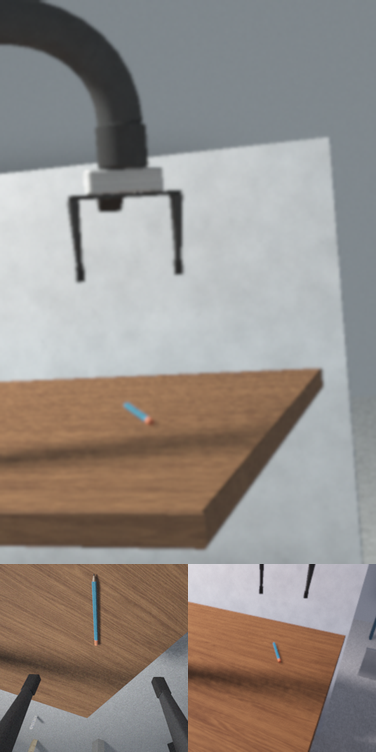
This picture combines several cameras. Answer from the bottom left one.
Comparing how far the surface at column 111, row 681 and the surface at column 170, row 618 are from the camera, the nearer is the surface at column 170, row 618.
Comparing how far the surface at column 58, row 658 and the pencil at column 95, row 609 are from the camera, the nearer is the pencil at column 95, row 609.
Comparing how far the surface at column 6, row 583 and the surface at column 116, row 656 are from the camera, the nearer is the surface at column 6, row 583.
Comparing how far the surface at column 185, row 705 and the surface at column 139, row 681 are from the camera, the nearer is the surface at column 139, row 681.
